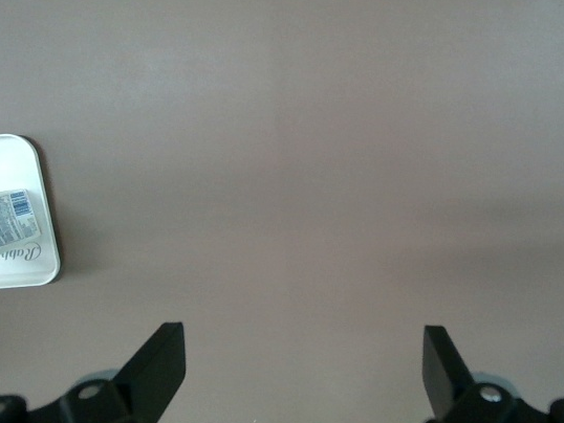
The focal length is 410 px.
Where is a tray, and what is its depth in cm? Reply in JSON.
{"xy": [47, 250], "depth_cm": 58.5}
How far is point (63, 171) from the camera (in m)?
0.573
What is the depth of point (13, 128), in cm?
56.2
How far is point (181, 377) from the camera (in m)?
0.147
